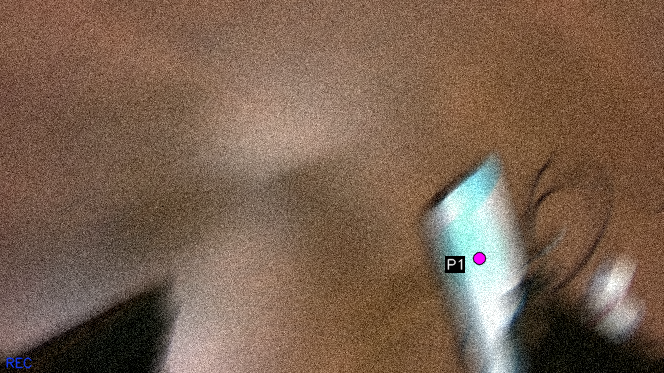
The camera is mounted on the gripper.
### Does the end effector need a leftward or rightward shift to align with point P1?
right

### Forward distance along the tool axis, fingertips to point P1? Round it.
9 cm

